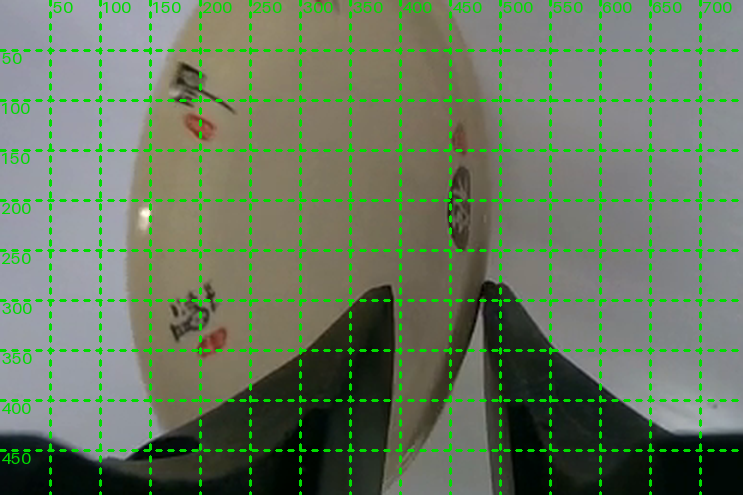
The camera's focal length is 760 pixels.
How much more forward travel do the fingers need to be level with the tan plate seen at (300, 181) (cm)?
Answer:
Approx. 6.1 cm.
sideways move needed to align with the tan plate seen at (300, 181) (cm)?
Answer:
4.0 cm left.
